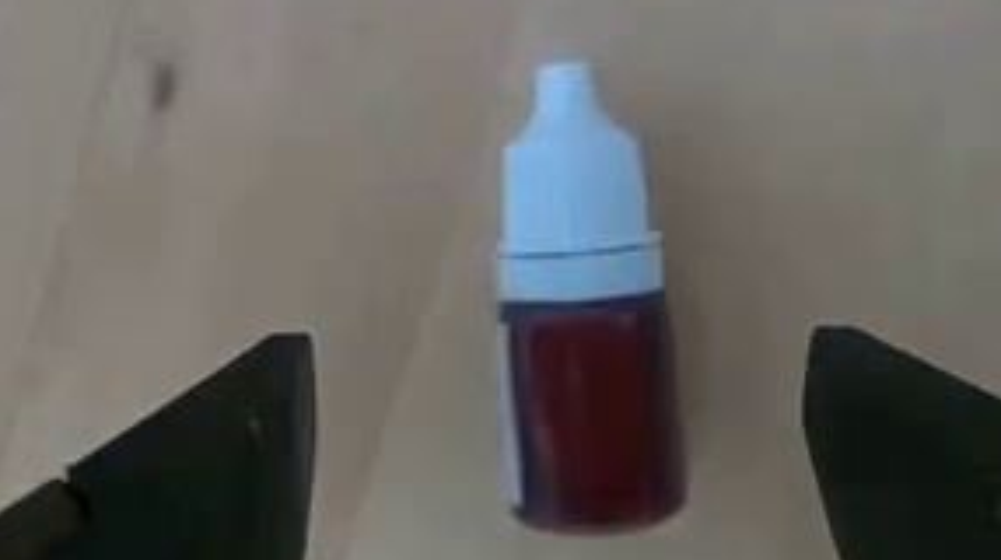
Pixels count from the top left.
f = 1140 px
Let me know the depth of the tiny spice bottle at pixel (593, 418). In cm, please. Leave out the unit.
11
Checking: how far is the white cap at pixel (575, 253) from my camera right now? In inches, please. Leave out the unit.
4
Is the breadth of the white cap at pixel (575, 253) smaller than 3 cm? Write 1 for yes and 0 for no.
1
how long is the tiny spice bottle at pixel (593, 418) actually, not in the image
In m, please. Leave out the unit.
0.05
